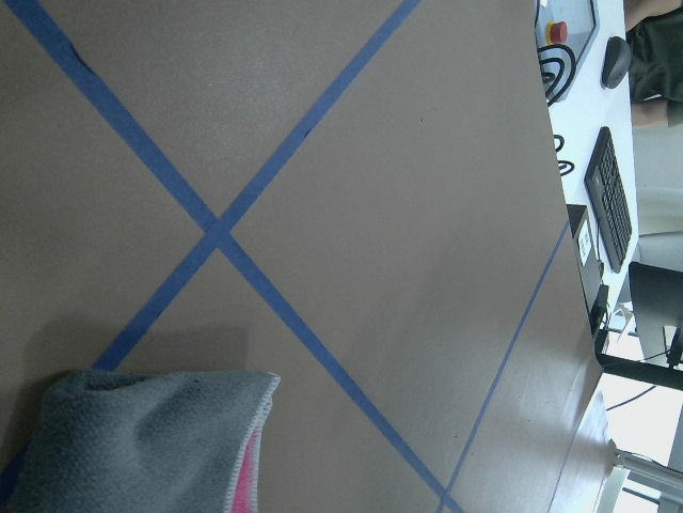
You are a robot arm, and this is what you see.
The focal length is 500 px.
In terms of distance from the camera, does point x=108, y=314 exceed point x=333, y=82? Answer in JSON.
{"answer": false}
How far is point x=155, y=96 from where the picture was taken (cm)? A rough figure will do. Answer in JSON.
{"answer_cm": 22}
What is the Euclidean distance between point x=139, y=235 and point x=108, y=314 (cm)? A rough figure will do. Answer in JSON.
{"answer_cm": 4}
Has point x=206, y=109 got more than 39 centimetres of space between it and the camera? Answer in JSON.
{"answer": false}
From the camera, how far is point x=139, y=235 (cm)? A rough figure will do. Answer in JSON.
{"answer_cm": 23}
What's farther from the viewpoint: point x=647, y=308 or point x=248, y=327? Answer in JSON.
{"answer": "point x=647, y=308"}
